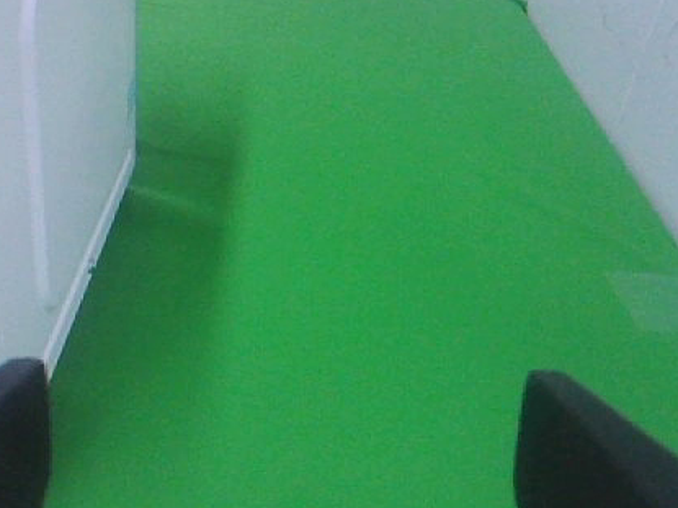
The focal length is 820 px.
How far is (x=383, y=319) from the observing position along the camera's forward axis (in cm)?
48.7

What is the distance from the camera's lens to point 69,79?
0.35 meters

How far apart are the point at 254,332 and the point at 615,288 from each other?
24.6cm

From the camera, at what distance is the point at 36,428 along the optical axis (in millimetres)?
109

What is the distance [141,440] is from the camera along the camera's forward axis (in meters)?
0.39

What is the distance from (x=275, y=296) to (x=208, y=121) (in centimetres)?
21.8

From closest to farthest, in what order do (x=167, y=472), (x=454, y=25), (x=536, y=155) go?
(x=167, y=472)
(x=536, y=155)
(x=454, y=25)

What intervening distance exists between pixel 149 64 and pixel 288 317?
0.35 metres

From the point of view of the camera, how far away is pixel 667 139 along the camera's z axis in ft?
1.99

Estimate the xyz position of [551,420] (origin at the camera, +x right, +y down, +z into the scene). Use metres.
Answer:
(0.028, 0.022, 0.114)

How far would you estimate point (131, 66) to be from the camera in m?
0.51

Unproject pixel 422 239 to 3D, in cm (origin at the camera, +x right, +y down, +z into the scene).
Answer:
(5.6, -1.0, 55.9)

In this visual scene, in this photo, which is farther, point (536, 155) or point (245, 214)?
point (536, 155)

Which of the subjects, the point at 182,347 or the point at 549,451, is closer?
the point at 549,451

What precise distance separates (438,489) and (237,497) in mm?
95

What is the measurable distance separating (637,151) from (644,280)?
0.13m

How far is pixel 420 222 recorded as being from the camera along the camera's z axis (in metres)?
0.57

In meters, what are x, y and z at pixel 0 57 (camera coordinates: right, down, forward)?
(-0.111, -0.065, 0.262)

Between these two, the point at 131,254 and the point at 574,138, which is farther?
the point at 574,138

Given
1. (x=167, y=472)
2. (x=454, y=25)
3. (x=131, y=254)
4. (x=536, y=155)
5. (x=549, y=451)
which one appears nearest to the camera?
(x=549, y=451)

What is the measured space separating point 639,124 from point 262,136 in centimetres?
29.3

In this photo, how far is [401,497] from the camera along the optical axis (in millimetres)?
387

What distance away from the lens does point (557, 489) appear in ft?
0.37
